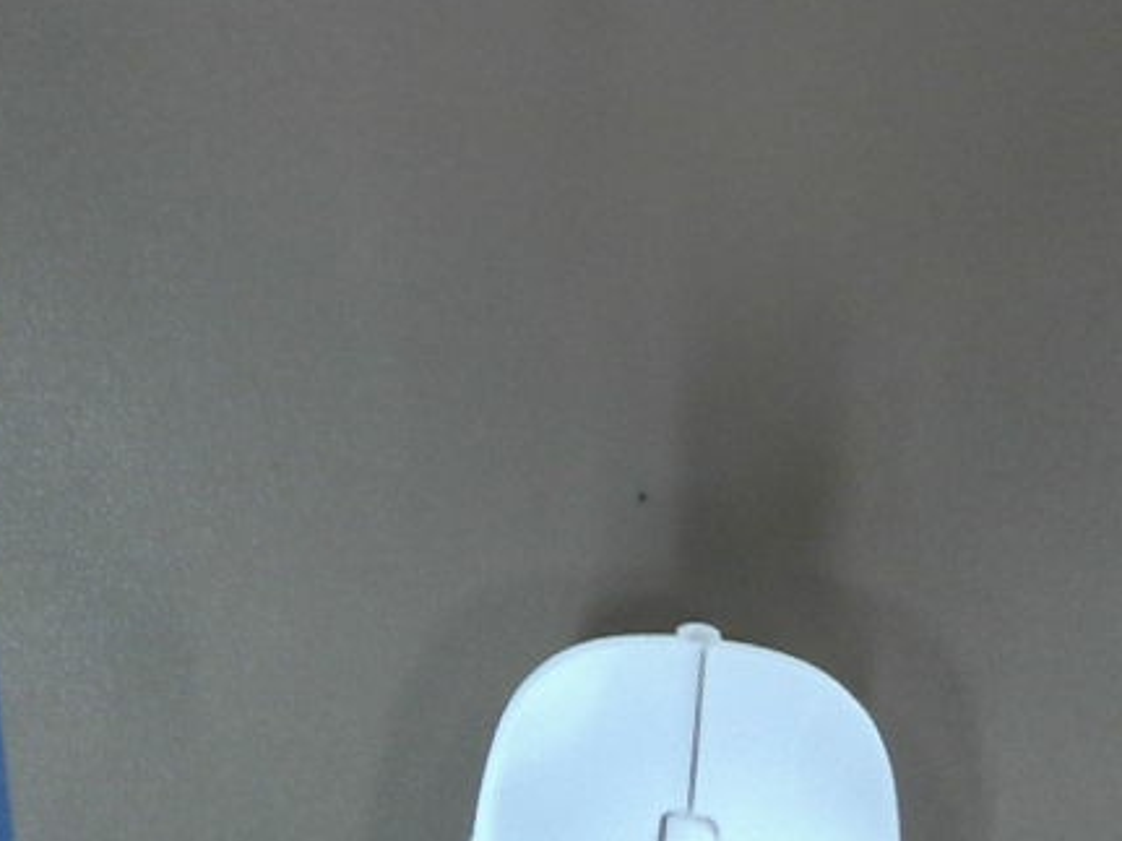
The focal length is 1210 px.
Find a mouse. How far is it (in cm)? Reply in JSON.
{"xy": [688, 787], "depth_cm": 16.6}
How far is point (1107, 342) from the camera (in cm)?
17.0
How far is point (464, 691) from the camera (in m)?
0.19
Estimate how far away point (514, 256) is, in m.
0.17
